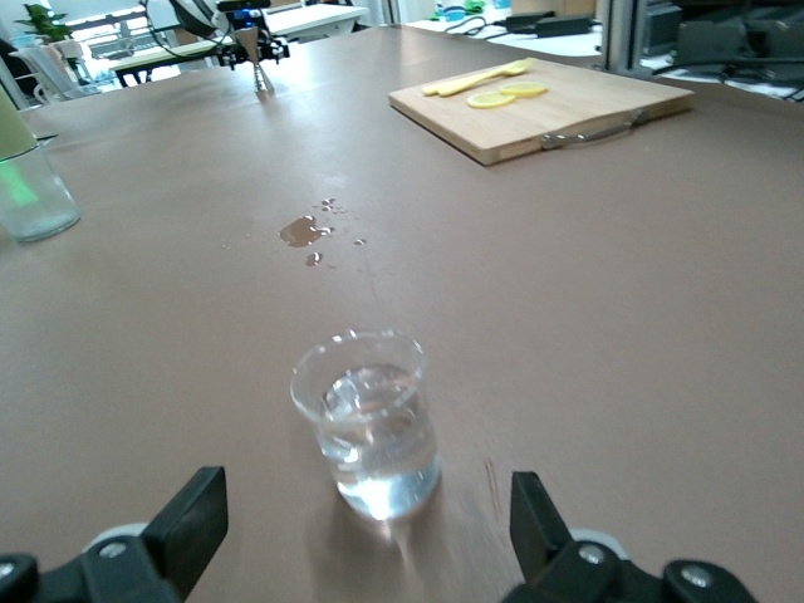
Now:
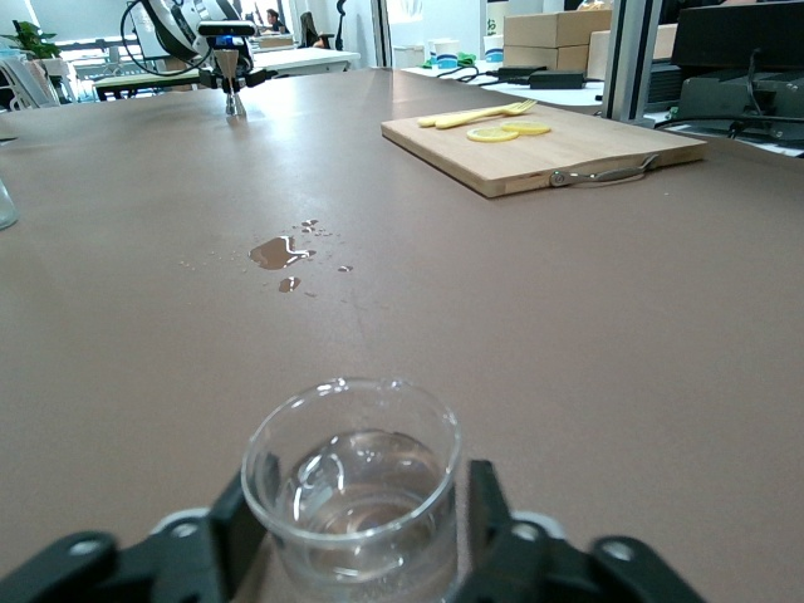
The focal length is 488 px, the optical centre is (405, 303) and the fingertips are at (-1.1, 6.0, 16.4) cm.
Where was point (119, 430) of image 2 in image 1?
[193, 386]
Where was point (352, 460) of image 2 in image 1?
[363, 387]
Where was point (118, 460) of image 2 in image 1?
[196, 408]
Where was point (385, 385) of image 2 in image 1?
[381, 334]
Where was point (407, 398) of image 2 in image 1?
[396, 342]
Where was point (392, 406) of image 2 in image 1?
[386, 347]
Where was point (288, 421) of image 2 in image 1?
[318, 364]
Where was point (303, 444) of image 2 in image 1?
[330, 379]
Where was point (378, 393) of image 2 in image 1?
[376, 339]
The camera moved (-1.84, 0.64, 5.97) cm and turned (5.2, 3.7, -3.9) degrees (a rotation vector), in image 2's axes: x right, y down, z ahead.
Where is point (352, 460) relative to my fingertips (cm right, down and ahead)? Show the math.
In image 1: (363, 387)
Lens distortion: small
With the camera's turn undone = (363, 387) rotated by (-5.2, -3.7, 3.9) degrees = (323, 430)
Parallax in y = 430 - 460 = -30 px
Pixels from centre = 430 - 303 = 127 px
Depth = (focal length × move down - pixels from centre × move ahead) / parallax = (488 × 0.64 - 127 × 5.97) / (-30) = (312.32 - 758.19) / (-30) = -445.87 / (-30) = 14.9 cm
Right of the camera = (x - centre x) × depth / focal length = (352 - 405) × 14.9 / 488 = -1.6 cm
Down from the camera = (y - centre y) × depth / focal length = (460 - 303) × 14.9 / 488 = 4.8 cm
From the fingertips = (right, down, depth) - fingertips = (-1.6, 4.8, 14.9) - (-1.1, 6.0, 16.4) = (-0.5, -1.2, -1.5) cm
If I closed now, would that point be between the fingertips? maybe
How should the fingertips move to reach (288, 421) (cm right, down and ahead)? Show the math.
In image 1: (318, 364)
Lens distortion: small
With the camera's turn undone = (318, 364) rotated by (-5.2, -3.7, 3.9) degrees = (278, 403)
Parallax in y = 403 - 421 = -18 px
Pixels from centre = 403 - 303 = 100 px
Depth = (focal length × move down - pixels from centre × move ahead) / parallax = (488 × 0.64 - 100 × 5.97) / (-18) = (312.32 - 597) / (-18) = -284.68 / (-18) = 15.8 cm
Right of the camera = (x - centre x) × depth / focal length = (288 - 405) × 15.8 / 488 = -3.8 cm
Down from the camera = (y - centre y) × depth / focal length = (421 - 303) × 15.8 / 488 = 3.8 cm
From the fingertips = (right, down, depth) - fingertips = (-3.8, 3.8, 15.8) - (-1.1, 6.0, 16.4) = (-2.7, -2.2, -0.6) cm
If I closed now, would that point be between the fingertips? no
